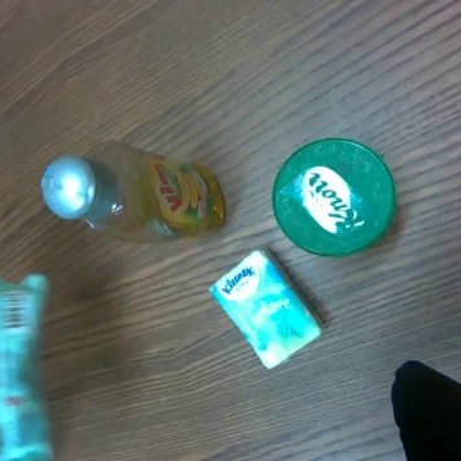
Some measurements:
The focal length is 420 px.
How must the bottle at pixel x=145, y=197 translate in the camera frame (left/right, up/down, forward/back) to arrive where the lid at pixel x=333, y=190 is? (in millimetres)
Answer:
Right by 102 mm, up by 4 mm, back by 7 mm
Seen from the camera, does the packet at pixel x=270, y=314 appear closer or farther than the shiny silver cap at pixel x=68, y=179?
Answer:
Farther
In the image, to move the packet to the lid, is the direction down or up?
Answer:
Up
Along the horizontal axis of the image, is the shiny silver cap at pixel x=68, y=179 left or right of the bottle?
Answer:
Left
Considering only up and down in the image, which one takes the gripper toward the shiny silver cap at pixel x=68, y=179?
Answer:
Up
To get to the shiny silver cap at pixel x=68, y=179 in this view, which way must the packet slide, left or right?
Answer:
Left
